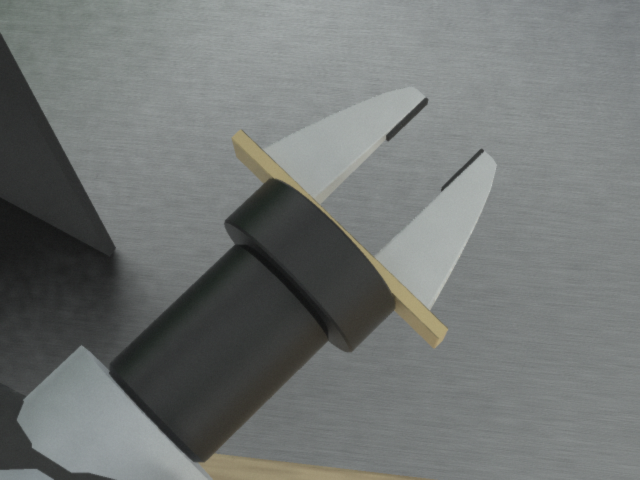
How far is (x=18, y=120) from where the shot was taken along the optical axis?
1.269 m

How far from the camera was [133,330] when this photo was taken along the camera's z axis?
150.4 centimetres

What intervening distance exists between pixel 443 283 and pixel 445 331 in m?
0.021

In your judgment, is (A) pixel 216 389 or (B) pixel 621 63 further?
(B) pixel 621 63

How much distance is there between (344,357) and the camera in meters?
1.469

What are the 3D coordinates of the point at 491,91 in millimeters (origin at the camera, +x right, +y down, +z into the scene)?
(233, -202, 1617)

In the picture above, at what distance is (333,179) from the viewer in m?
0.490

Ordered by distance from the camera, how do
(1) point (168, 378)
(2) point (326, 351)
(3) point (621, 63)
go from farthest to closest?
1. (3) point (621, 63)
2. (2) point (326, 351)
3. (1) point (168, 378)

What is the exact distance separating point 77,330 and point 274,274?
43.06 inches

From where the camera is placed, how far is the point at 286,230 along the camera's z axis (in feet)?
1.492

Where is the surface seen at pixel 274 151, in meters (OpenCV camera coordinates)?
(-0.019, -0.037, 0.493)

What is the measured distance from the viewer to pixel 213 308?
45.8cm

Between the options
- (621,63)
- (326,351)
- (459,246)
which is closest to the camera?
(459,246)

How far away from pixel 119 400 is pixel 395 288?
0.117m

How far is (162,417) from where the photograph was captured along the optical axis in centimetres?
44.7

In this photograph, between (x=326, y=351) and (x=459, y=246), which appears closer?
(x=459, y=246)

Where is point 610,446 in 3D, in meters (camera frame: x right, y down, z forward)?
(0.341, 0.242, 1.398)

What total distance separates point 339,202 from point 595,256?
0.335 meters

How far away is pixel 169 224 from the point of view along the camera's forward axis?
1.565m

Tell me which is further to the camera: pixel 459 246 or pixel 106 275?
pixel 106 275

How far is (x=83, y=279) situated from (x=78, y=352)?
3.594 feet

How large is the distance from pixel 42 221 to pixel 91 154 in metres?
0.115

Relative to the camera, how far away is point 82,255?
5.100 feet
